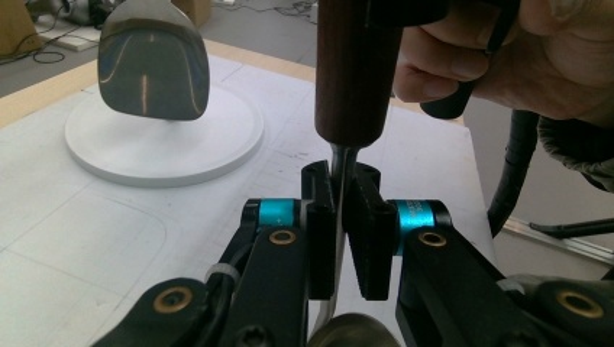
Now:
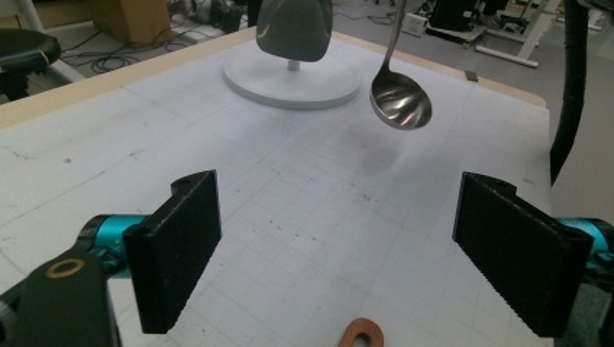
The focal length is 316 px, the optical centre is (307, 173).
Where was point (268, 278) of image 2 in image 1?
out of view
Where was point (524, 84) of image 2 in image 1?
hidden
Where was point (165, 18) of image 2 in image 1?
[27, 22]
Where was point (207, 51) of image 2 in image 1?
[46, 100]
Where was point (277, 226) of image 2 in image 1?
out of view
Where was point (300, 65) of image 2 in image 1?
hidden
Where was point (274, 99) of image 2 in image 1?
[142, 178]
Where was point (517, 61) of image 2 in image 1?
hidden
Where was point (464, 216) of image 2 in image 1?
on the gripper
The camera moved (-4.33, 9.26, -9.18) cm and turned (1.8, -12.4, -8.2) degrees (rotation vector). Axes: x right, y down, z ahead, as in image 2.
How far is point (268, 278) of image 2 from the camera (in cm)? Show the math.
Match in image 1: out of view, so can't triangulate
Depth ≈ 22.8 cm
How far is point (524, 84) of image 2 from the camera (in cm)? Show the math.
Match in image 1: hidden, so can't triangulate
Depth ≈ 225.3 cm
